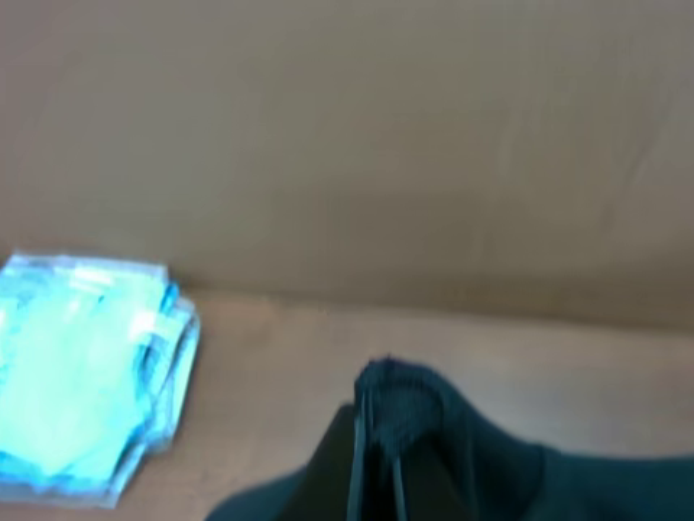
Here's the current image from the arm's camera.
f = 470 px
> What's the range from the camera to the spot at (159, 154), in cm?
53.7 centimetres or so.
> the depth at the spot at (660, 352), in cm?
It's roughly 62.6 centimetres from the lens.
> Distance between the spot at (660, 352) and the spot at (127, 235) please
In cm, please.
75.4 centimetres or so.
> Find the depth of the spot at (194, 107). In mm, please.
Close to 481 millimetres.
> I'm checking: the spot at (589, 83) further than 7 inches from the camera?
yes
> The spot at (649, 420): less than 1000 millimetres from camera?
yes
